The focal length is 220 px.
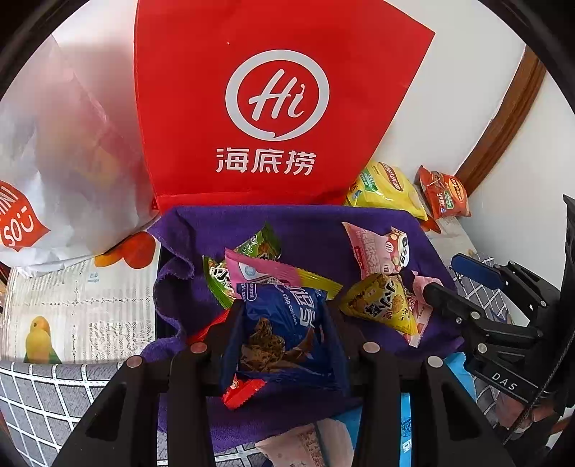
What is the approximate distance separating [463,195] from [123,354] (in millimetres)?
692

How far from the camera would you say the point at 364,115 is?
0.166 metres

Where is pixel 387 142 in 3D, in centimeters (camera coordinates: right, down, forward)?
(18.7, -19.4, 33.4)

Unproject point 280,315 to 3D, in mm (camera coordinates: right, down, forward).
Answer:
(-2, 32, 103)

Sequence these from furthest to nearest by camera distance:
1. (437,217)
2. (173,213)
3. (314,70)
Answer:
(437,217)
(173,213)
(314,70)

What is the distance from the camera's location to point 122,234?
0.199m

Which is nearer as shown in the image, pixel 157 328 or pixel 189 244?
pixel 157 328

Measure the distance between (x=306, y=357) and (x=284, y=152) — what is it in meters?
0.170

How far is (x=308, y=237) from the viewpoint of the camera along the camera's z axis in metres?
0.258

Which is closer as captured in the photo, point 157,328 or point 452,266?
point 157,328

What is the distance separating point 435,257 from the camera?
257 millimetres

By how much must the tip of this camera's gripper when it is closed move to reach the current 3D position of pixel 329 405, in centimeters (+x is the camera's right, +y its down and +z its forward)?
(3.4, 8.2, 0.3)

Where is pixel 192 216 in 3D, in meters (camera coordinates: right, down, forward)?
(-0.094, -0.034, 0.214)

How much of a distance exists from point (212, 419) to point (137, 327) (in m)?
0.109

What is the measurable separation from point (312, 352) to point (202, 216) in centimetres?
17.6

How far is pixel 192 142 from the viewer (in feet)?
0.522

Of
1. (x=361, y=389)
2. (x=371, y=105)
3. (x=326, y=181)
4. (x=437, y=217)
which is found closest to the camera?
(x=361, y=389)

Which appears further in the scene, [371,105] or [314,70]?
[371,105]

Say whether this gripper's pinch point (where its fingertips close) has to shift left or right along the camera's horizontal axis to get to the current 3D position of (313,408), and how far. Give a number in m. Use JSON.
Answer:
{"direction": "right", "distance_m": 0.022}

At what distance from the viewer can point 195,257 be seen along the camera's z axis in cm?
21.3

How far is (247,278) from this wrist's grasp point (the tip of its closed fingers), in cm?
3.2

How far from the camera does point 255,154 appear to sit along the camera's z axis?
18.6 cm

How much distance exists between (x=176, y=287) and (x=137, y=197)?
11.6 cm

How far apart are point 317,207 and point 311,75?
0.486ft

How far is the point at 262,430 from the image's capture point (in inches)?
4.41

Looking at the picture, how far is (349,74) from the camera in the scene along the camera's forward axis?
0.428 feet

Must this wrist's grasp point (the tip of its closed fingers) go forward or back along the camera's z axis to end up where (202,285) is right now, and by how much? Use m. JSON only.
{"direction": "forward", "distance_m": 0.068}
